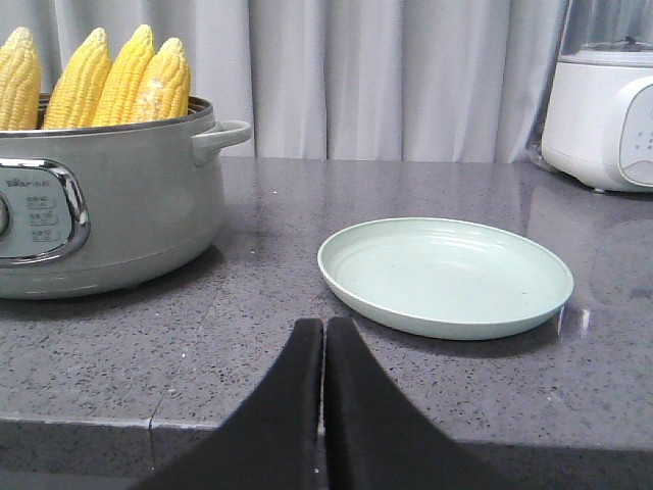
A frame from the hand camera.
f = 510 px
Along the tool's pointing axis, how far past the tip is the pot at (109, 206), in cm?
Approximately 24 centimeters.

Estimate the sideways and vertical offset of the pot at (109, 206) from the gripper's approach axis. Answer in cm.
15 centimeters left, 4 centimeters down.

